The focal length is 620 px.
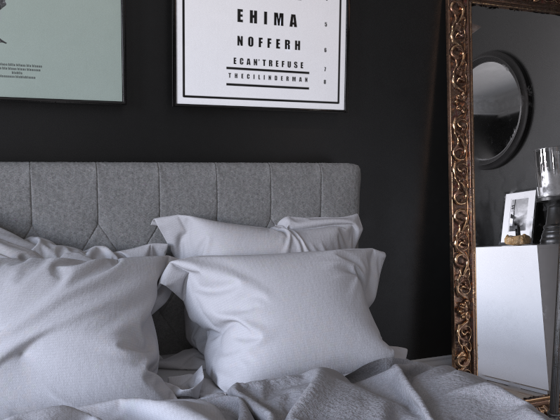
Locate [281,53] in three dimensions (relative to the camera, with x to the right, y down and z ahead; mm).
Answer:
(5, -661, 2633)

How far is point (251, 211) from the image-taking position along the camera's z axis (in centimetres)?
251

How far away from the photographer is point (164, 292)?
6.92 ft

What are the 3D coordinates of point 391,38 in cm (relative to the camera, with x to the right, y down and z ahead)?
(51, -79, 289)

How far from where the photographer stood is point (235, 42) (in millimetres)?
2548

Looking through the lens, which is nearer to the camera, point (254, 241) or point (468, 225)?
point (254, 241)

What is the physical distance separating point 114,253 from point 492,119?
6.35 ft

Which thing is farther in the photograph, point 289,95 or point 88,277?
point 289,95

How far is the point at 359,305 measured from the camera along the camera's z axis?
2104 mm

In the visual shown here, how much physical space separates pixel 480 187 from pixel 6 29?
7.15ft

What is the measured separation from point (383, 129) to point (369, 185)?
0.27 meters

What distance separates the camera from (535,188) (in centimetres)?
316

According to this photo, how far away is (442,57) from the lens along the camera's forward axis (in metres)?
3.01

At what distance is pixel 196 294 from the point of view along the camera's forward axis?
206cm

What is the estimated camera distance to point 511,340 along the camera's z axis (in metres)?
3.11

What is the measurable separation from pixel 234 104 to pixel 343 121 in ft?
1.79

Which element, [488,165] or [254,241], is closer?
[254,241]

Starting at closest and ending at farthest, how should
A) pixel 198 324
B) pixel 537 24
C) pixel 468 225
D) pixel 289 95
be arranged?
pixel 198 324, pixel 289 95, pixel 468 225, pixel 537 24

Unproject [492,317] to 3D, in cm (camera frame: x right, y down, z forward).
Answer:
(103, 52, 306)

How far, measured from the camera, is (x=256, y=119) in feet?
8.74

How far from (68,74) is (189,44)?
484 millimetres

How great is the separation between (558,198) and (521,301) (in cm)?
57

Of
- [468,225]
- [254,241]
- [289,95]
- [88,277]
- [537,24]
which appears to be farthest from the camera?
[537,24]
